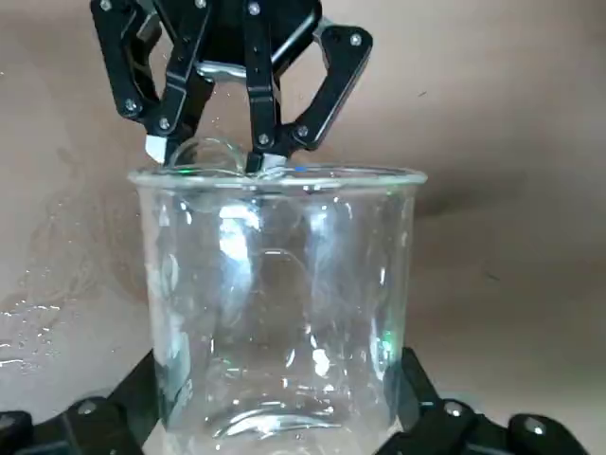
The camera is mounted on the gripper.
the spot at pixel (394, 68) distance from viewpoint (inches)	14.8
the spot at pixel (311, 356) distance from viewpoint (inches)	7.6
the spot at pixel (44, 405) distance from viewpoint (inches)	12.7
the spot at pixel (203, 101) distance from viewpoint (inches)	6.9
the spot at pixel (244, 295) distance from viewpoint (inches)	7.1
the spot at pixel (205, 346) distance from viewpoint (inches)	6.6
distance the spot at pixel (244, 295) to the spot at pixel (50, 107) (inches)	11.2
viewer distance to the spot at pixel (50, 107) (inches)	12.8
